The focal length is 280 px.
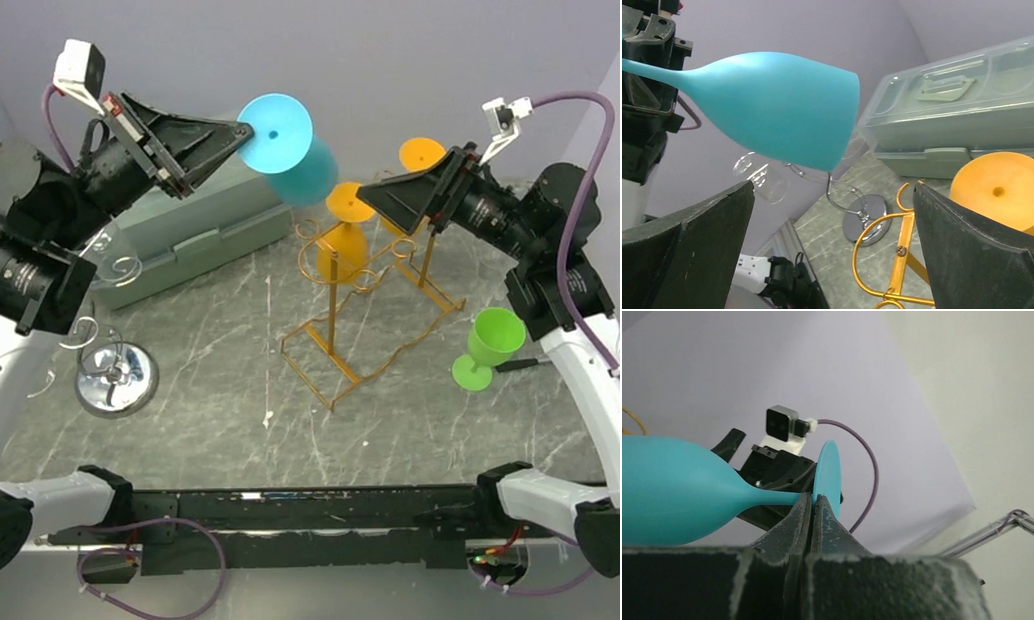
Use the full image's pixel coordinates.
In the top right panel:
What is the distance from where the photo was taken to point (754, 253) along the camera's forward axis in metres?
0.964

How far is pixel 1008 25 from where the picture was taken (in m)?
0.578

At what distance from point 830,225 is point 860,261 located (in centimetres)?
17.2

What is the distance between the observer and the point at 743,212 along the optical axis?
0.449 feet

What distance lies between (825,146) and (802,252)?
27.23 inches

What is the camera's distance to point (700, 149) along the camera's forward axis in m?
0.768

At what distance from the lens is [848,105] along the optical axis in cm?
18.0

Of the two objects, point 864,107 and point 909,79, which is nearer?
point 909,79

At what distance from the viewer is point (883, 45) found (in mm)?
858

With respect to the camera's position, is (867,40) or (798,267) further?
(867,40)

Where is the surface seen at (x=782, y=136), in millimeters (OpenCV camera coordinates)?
(-28, -12, 178)

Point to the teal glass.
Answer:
(776, 109)

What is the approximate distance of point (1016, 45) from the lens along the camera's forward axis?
19.45 inches

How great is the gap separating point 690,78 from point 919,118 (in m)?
0.455

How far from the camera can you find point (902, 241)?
24.7 centimetres

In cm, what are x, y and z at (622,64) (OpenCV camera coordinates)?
(-13.3, -5.8, 18.6)

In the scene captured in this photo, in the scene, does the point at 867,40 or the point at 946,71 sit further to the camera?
the point at 867,40

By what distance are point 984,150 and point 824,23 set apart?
54.1 centimetres
